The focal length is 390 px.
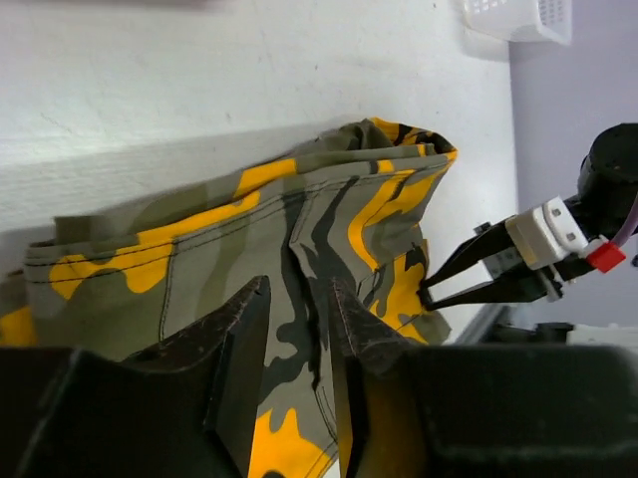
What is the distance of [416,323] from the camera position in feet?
1.257

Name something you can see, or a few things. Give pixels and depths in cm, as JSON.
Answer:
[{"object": "trousers", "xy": [199, 259], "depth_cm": 19.8}]

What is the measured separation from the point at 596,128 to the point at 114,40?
0.916m

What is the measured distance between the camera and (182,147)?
0.790 ft

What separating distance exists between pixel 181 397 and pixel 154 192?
19.5 cm

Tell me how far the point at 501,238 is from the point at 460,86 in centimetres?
36.1

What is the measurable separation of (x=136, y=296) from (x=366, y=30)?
352 millimetres

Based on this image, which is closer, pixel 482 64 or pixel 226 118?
pixel 226 118

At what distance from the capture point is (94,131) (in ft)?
0.660

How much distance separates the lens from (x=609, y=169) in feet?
0.969

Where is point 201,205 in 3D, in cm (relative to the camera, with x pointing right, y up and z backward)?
(-5.6, 1.9, -20.1)

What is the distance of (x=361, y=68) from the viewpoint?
389 mm

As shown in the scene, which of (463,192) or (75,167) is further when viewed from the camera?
(463,192)

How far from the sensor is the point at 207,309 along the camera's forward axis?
20.7cm

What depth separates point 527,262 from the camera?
12.40 inches

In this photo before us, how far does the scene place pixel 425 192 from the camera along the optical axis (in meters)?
0.337

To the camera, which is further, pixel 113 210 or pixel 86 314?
pixel 113 210

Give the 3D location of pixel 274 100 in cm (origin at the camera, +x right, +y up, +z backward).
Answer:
(-2.8, 10.9, -29.9)
